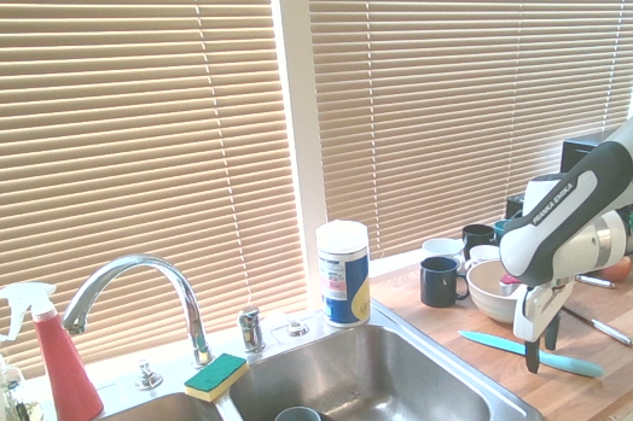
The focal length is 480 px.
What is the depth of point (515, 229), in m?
0.66
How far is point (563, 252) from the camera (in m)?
0.64
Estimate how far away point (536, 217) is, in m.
0.62
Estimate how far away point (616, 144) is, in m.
0.51
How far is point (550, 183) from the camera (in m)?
0.72
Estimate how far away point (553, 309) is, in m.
0.83
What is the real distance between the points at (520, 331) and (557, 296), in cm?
11.5
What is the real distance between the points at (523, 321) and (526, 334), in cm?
2.3
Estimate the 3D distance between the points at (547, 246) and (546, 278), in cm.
6.1
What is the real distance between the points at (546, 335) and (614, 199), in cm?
44.4
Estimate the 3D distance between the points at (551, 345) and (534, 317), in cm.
19.1
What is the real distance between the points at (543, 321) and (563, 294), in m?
0.10
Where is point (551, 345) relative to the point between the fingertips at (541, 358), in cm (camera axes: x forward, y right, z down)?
2.3, 2.7, -2.0
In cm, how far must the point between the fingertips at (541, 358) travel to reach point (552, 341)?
4.3
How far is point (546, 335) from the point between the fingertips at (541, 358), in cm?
4.8
